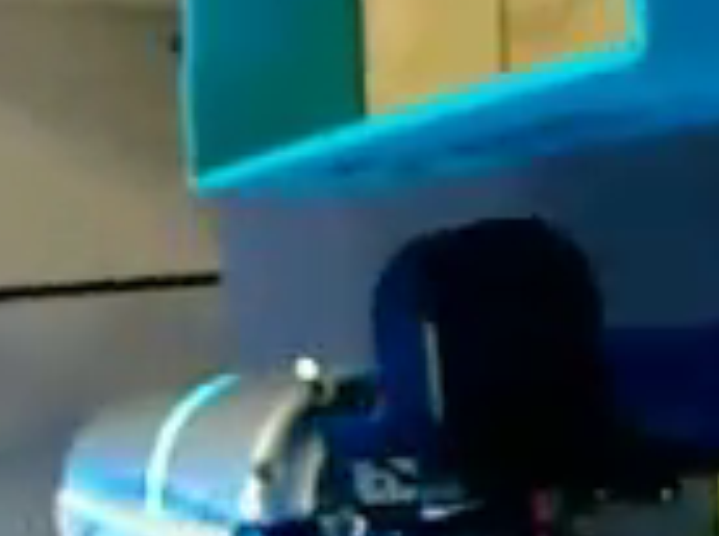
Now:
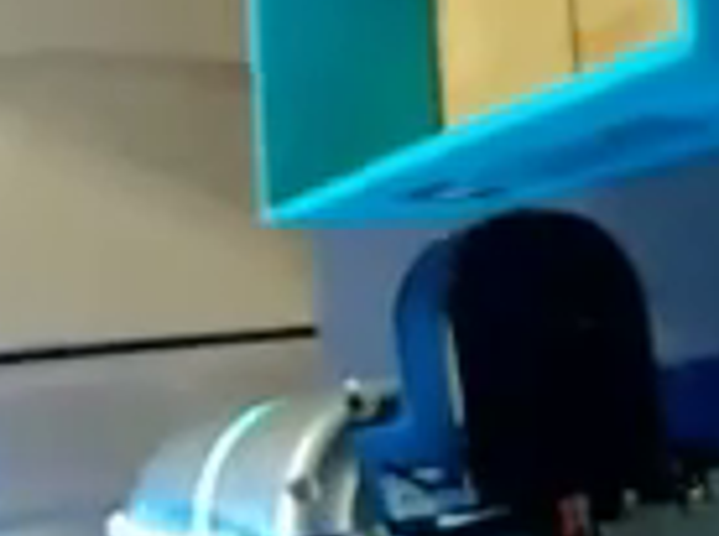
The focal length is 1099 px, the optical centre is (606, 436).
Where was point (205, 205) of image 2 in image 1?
[107, 151]
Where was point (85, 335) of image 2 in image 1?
out of view
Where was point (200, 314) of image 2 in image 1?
[92, 264]
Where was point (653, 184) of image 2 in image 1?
[575, 165]
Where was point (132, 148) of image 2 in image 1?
[31, 94]
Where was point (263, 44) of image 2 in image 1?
[195, 10]
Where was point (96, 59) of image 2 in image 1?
out of view
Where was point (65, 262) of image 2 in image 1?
out of view
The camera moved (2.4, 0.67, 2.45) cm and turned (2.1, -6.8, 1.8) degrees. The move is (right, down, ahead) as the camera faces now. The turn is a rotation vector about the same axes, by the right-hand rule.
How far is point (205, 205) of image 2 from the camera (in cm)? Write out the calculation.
Match in image 1: (107, 151)
Lens distortion: too large to triangulate
Estimated depth ≈ 201.4 cm
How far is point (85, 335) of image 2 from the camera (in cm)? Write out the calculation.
Match in image 1: out of view, so can't triangulate
Estimated depth ≈ 174.6 cm
